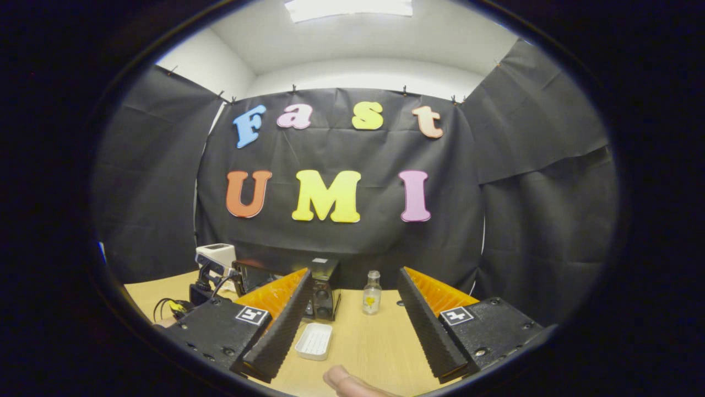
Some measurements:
[request] How far apart are the spot at pixel 373,228 and the oven @ 324,289 in real space, point to point? (Unit: centimetres) Answer in JSON.
[reply] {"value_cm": 49.5}
[request] please estimate depth for the oven @ 324,289
(Unit: centimetres) Answer in JSON.
[reply] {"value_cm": 43.4}
[request] Estimate how far the spot at pixel 379,258 lies from the spot at pixel 349,90 in the physical scene. (Unit: centimetres) Answer in JSON.
[reply] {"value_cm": 123.9}
[request] What is the depth value of the spot at pixel 275,129? (Unit: centimetres) Answer in JSON.
[reply] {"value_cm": 94.1}
[request] How far is the spot at pixel 367,267 from where the picture was taken? (Unit: centimetres) Answer in JSON.
[reply] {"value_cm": 84.8}
[request] Please compare the spot at pixel 373,228 and the spot at pixel 421,84 and say which is nearer to the camera. Answer in JSON.
[reply] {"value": "spot at pixel 373,228"}
[request] Work out which of the spot at pixel 349,90 and the spot at pixel 379,258 is closer to the camera. Answer in JSON.
[reply] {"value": "spot at pixel 379,258"}
[request] What's the straight distance from the spot at pixel 367,267 over to the spot at pixel 421,84? (Unit: centimetres) Answer in JSON.
[reply] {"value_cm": 175.7}
